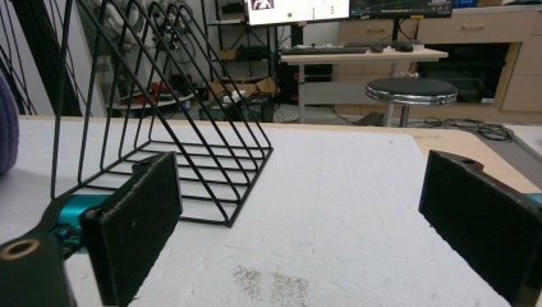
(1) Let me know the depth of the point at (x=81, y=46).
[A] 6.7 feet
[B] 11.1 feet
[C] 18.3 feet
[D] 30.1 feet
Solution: A
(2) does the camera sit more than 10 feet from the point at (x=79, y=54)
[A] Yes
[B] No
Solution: B
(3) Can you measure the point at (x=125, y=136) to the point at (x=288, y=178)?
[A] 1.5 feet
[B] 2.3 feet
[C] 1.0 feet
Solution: C
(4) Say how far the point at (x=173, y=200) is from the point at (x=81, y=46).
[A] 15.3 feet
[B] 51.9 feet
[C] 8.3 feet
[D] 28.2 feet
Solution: C
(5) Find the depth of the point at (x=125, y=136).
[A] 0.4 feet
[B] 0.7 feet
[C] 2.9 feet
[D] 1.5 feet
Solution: D
